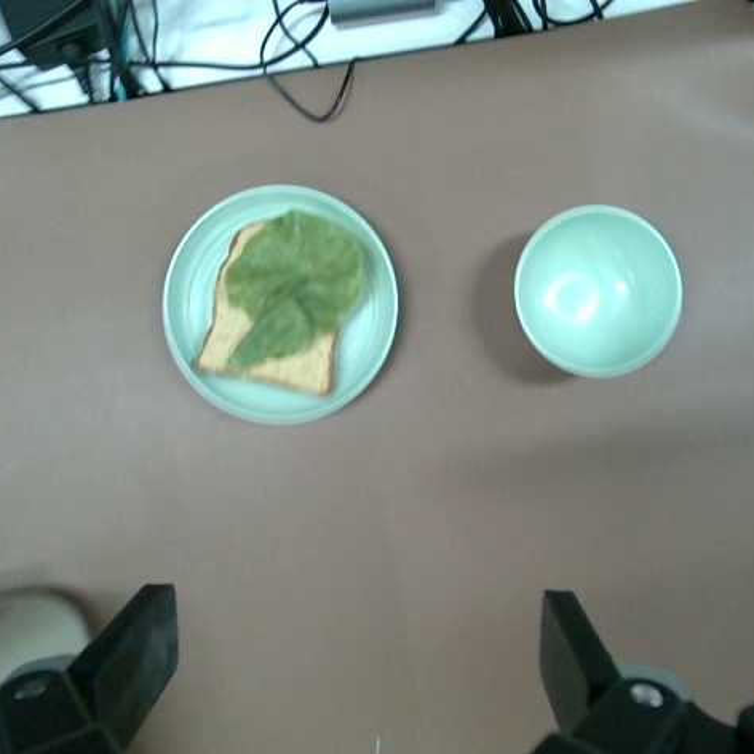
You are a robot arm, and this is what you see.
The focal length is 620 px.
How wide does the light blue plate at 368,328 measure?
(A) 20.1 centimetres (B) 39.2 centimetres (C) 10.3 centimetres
A
